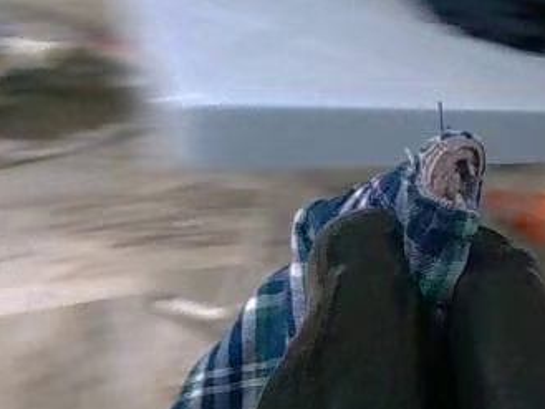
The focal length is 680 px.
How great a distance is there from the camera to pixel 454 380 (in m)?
0.07

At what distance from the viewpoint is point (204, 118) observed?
382 mm

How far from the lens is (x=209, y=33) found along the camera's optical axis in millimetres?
477

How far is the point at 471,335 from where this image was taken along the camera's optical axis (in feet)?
0.21

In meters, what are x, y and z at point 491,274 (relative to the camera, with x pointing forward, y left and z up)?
(0.070, -0.023, -0.007)

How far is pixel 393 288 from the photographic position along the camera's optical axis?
0.226 ft

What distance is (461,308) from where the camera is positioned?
2.68 inches

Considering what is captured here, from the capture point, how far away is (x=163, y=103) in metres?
0.39

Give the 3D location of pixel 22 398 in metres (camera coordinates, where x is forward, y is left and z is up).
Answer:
(1.019, 0.350, -0.275)

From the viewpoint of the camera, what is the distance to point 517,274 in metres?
0.07

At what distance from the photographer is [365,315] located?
0.07m

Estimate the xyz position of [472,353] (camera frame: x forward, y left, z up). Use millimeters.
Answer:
(63, -19, -14)
